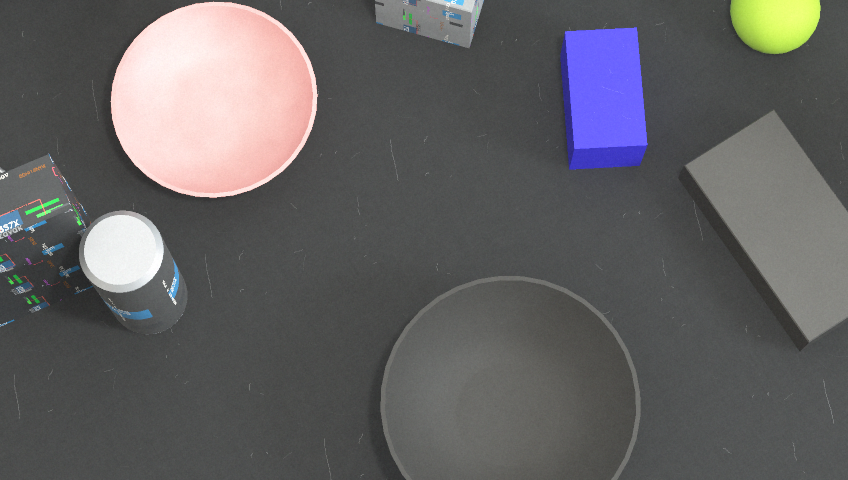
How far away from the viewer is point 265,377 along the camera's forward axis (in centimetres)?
130.4

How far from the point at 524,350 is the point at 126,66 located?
0.341 metres

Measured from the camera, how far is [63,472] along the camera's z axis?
128.7cm

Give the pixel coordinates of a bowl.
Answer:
(214,99)

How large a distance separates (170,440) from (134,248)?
6.59 inches

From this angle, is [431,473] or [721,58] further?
[721,58]

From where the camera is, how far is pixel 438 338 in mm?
1286

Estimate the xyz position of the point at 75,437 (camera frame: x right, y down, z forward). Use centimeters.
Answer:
(-23.7, 13.4, 129.3)

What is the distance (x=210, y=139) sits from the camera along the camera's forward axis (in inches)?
52.88

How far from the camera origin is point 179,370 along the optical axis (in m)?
1.305

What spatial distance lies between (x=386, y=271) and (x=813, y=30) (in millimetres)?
343

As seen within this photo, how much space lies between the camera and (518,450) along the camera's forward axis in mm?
1287

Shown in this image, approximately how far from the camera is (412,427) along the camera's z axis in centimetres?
127.3

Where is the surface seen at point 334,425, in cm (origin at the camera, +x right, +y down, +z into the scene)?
(-6.1, 12.6, 129.5)

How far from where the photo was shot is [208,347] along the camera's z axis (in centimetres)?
130.9

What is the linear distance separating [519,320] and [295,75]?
0.236 meters

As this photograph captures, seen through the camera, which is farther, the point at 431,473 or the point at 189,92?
the point at 189,92
